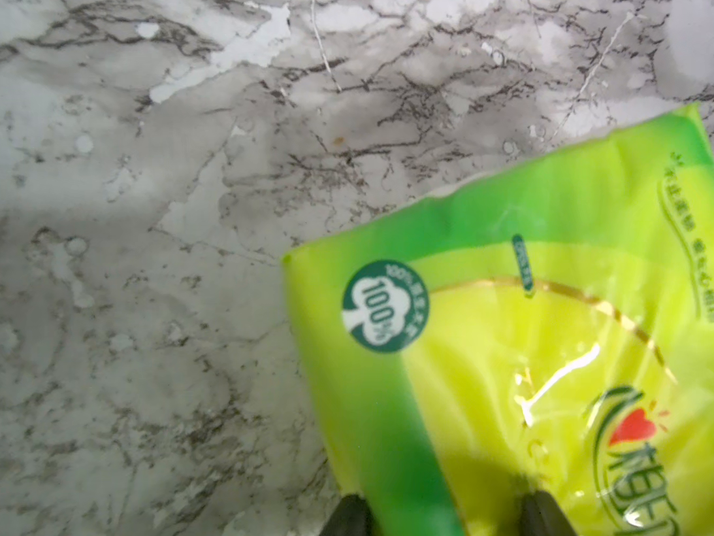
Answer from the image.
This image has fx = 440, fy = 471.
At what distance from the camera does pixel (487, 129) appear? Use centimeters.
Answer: 14.6 centimetres
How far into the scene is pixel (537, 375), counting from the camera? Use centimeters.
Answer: 7.8 centimetres
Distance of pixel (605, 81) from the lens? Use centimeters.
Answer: 15.7 centimetres
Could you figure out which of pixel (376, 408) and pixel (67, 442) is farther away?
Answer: Pixel (67, 442)
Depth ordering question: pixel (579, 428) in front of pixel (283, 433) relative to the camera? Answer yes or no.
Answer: Yes
